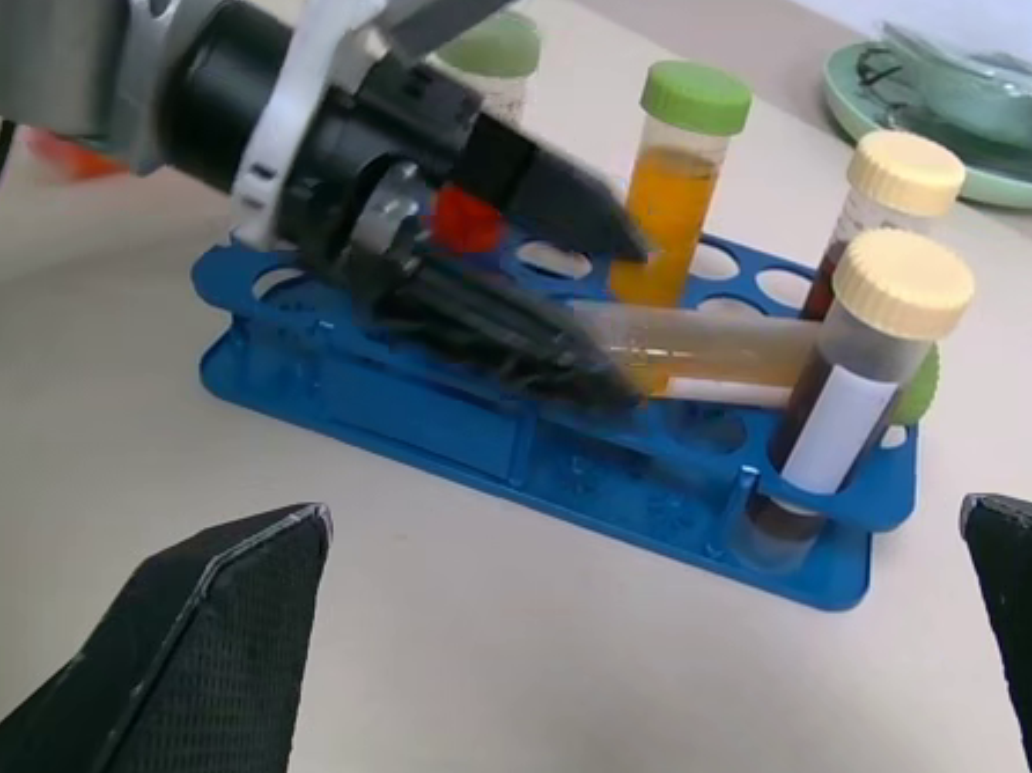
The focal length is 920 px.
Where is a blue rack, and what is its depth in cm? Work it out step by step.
Pixel: (658, 480)
Opposite edges: (222, 337), (895, 527)
Apparent size = √((895 - 222)² + (527 - 337)²) = 699 px
Physical size ≈ 23.5 cm
Depth = focal length × physical size / apparent size = 920 × 23.5 / 699 = 30.9 cm
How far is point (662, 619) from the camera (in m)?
0.29
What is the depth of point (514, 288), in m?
0.26
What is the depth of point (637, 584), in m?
0.30
